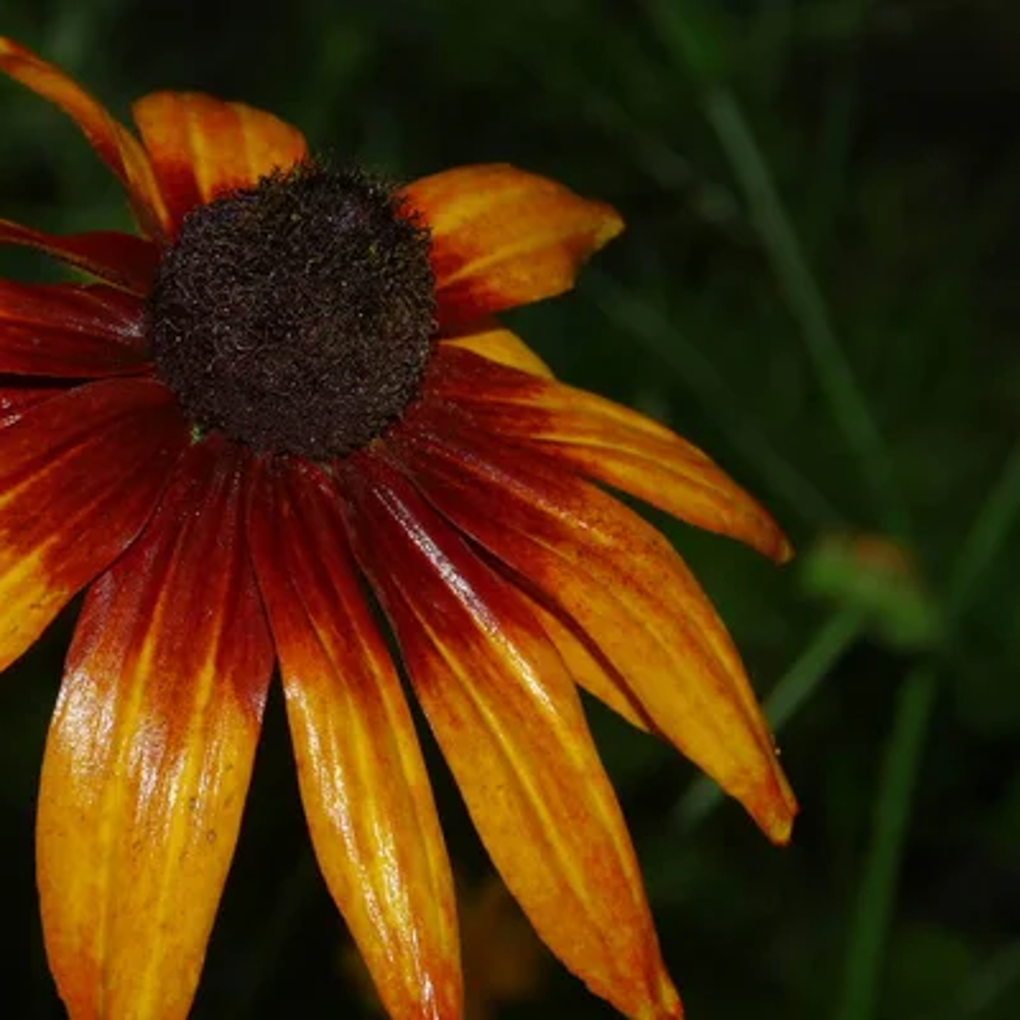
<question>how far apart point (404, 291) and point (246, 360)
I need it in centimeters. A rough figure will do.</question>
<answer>1 centimetre</answer>
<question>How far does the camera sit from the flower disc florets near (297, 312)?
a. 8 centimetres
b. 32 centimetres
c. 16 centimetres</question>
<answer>c. 16 centimetres</answer>
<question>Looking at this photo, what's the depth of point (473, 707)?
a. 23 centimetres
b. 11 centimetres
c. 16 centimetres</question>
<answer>c. 16 centimetres</answer>
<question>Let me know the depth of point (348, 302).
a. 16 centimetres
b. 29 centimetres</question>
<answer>a. 16 centimetres</answer>
